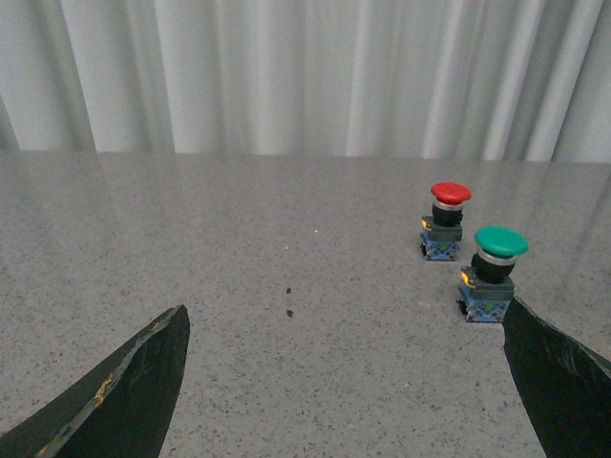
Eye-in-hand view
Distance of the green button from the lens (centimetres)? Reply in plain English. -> Roughly 29.1 centimetres.
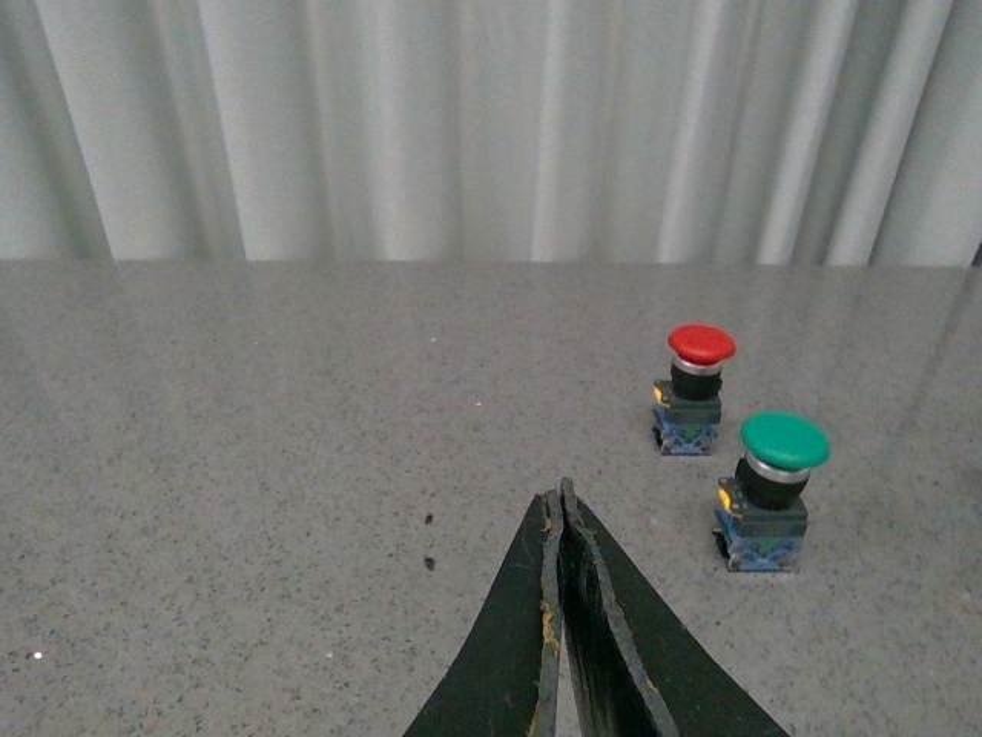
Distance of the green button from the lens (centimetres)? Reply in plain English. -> Roughly 27.5 centimetres.
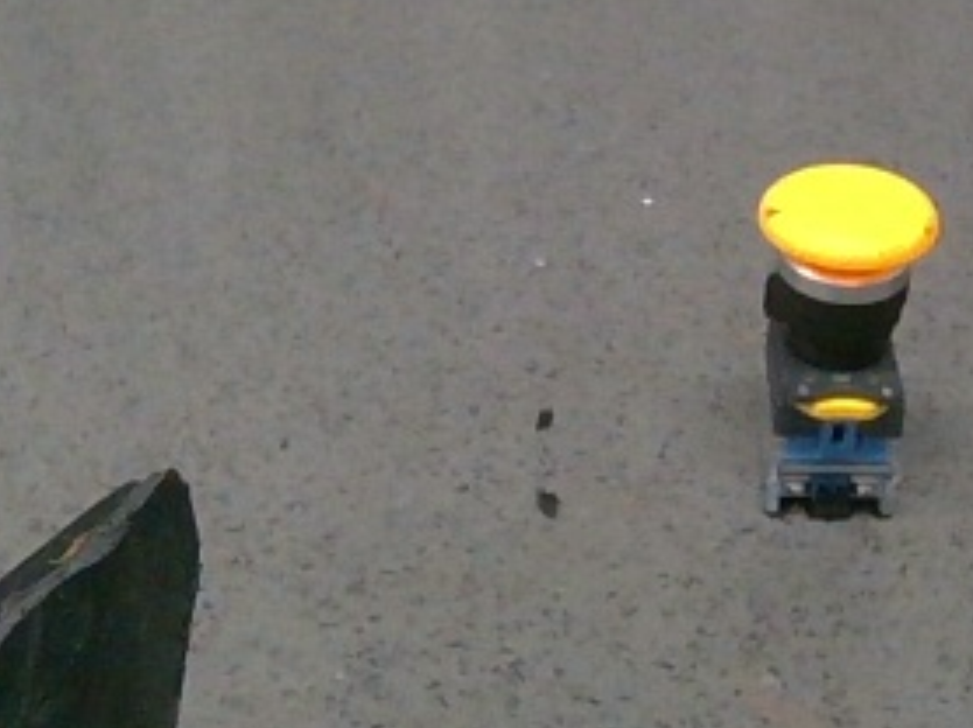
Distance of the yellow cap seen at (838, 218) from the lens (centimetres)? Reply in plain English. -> Roughly 29.5 centimetres.
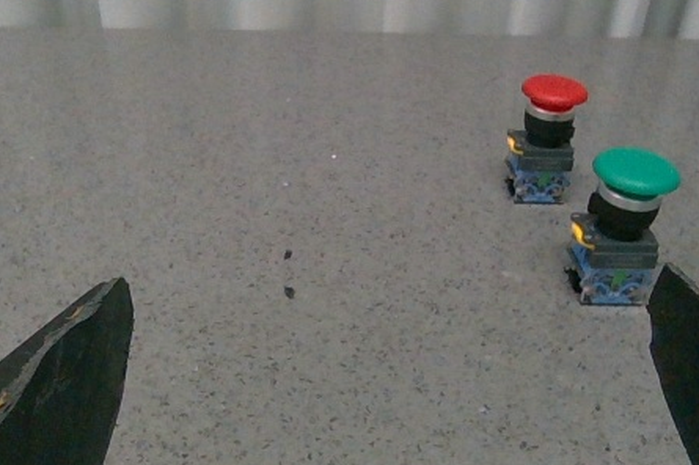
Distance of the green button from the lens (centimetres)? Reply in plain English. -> Roughly 29.4 centimetres.
